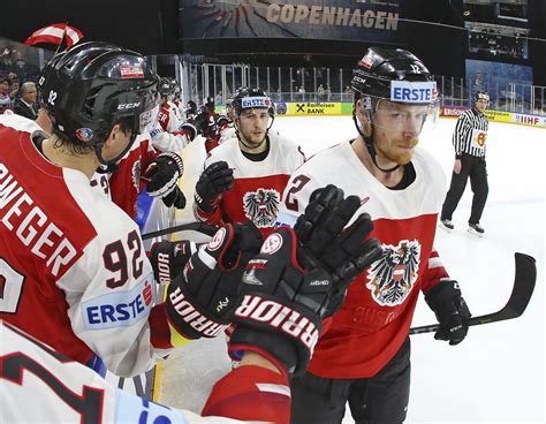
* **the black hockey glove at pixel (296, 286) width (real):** 0.17 m
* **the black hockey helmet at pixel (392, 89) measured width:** 0.24 m
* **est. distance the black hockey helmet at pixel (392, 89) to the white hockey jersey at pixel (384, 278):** 0.49 m
